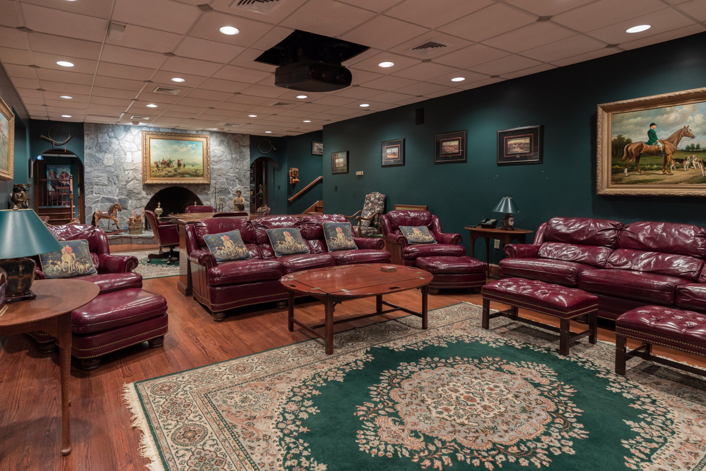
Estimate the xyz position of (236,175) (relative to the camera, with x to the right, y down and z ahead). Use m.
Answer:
(-3.34, -1.72, 11.84)

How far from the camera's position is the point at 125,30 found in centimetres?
399

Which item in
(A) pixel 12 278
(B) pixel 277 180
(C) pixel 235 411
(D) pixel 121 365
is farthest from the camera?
(B) pixel 277 180

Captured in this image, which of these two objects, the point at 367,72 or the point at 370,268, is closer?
the point at 370,268

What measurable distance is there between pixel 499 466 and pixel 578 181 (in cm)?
435

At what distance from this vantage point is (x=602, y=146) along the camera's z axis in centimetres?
491

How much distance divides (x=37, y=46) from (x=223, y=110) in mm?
3812

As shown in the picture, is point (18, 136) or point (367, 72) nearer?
point (367, 72)

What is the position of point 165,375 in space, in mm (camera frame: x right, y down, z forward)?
(-1336, 996, 2942)

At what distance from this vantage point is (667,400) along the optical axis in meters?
2.56

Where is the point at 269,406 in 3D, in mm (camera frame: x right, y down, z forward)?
(-504, 1038, 2502)

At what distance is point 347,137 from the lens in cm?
939

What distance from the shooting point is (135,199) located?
10.5 metres

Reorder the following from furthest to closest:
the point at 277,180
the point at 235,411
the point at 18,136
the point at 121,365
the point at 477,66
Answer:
1. the point at 277,180
2. the point at 18,136
3. the point at 477,66
4. the point at 121,365
5. the point at 235,411

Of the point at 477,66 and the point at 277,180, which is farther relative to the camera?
the point at 277,180

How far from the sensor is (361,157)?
29.6 feet

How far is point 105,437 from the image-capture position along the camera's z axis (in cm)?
220

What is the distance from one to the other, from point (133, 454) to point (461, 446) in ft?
5.41

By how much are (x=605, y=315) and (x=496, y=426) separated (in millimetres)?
2280

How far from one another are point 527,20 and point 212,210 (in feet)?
23.5

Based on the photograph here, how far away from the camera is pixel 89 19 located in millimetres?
3759

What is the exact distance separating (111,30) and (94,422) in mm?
3515

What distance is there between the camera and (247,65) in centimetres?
518
